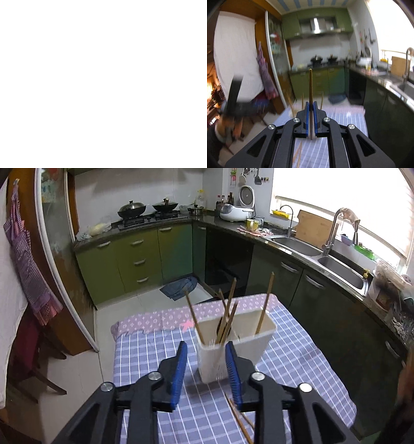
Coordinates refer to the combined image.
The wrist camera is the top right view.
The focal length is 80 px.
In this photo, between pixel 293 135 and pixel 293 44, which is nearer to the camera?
pixel 293 135

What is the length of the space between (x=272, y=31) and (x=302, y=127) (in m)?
1.684

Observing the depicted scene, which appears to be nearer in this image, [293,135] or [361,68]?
[293,135]

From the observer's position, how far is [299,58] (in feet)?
7.152

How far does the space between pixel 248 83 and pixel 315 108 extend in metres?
1.230

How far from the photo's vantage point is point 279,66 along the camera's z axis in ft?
4.671

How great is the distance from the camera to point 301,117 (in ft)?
0.295

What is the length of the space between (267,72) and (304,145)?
1.230 m

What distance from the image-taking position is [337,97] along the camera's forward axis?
1920mm

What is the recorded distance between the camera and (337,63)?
1830 millimetres

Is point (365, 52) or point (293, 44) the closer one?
point (365, 52)

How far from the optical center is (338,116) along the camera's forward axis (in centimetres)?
46.4

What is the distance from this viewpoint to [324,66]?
175.8cm

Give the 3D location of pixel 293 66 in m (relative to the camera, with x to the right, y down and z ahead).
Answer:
(-0.404, -0.470, 1.981)

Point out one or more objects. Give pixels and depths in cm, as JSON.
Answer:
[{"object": "seemingly upright chopstick", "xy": [310, 89], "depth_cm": 11.0}]

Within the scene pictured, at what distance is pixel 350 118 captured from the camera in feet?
1.369

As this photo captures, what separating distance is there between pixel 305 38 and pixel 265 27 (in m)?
1.217

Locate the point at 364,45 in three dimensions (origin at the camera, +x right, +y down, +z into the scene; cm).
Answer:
(123.1, -90.7, 131.3)
